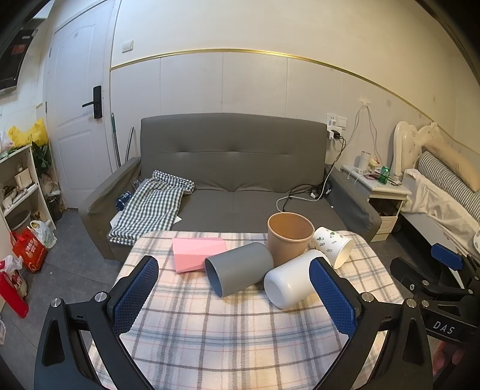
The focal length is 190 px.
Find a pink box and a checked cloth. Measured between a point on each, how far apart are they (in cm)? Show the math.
Pink box: pixel (190, 252), depth ≈ 30.4 cm
Checked cloth: pixel (189, 339), depth ≈ 21.3 cm
Difference across the image ≈ 11.5 cm
Depth difference = 30.4 − 21.3 = 9.1 cm
Straight-line distance = √(difference across the image² + depth difference²) = √(11.5² + 9.1²) = 14.7 cm
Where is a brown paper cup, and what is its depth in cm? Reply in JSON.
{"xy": [290, 232], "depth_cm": 37.1}
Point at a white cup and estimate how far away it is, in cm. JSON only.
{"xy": [287, 283], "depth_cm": 24.4}
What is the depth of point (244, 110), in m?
1.031
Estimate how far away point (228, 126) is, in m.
0.988
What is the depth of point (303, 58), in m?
0.834
